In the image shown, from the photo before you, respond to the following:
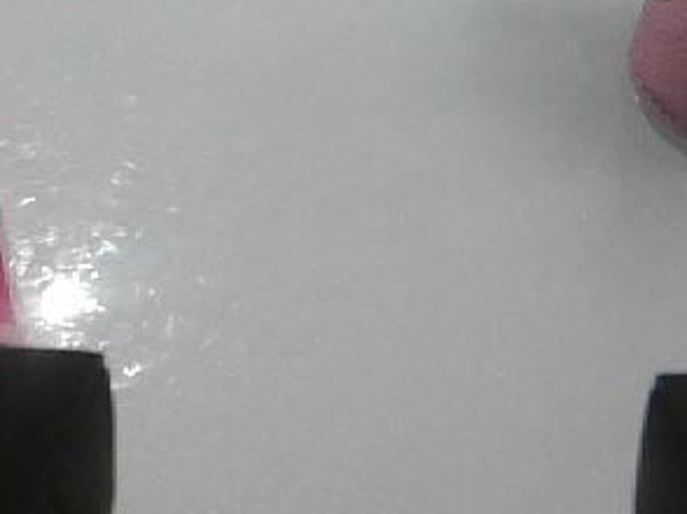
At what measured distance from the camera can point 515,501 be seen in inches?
13.95

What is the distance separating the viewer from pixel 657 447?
10.4 cm

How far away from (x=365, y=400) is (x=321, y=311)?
1.38 inches

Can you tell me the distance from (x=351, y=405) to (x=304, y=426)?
16mm

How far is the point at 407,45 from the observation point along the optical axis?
441mm

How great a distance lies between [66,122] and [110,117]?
0.02 metres

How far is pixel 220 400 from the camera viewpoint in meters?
0.37

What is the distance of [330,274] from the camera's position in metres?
0.39

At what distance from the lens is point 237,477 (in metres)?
0.36

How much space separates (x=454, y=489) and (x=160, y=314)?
113 mm

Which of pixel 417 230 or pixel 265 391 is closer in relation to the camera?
pixel 265 391

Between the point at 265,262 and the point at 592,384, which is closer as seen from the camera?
the point at 592,384

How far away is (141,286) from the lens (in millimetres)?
394

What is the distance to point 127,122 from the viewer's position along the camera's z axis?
0.43 metres

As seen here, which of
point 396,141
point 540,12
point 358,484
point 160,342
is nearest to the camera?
point 358,484

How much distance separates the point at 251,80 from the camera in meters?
0.44

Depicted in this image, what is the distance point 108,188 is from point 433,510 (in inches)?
6.40

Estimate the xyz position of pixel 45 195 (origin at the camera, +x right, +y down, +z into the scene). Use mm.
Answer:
(-106, -22, 413)

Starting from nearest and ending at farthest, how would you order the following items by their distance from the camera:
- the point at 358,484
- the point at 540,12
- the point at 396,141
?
the point at 358,484 → the point at 396,141 → the point at 540,12

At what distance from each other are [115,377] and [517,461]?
0.430 ft

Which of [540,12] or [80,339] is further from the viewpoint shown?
[540,12]

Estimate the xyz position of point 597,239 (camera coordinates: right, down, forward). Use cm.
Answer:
(8.8, -0.6, 39.7)

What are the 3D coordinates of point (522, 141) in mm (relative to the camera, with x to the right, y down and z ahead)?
(66, -43, 418)
